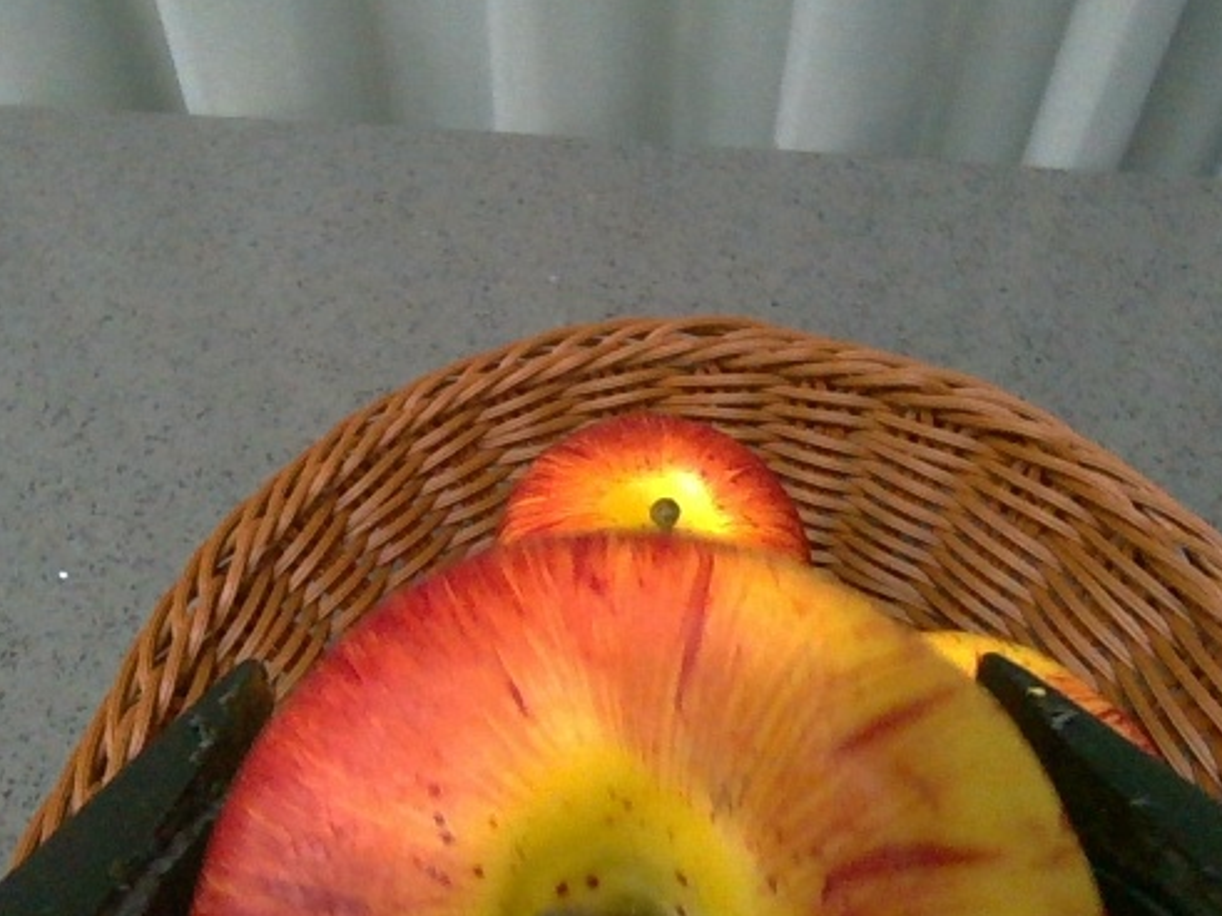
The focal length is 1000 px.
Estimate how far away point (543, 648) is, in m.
0.071
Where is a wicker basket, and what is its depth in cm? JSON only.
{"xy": [956, 504], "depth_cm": 24.4}
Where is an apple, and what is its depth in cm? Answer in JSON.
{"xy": [638, 790], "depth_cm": 6.8}
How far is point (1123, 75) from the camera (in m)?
0.400
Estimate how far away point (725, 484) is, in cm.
20.8
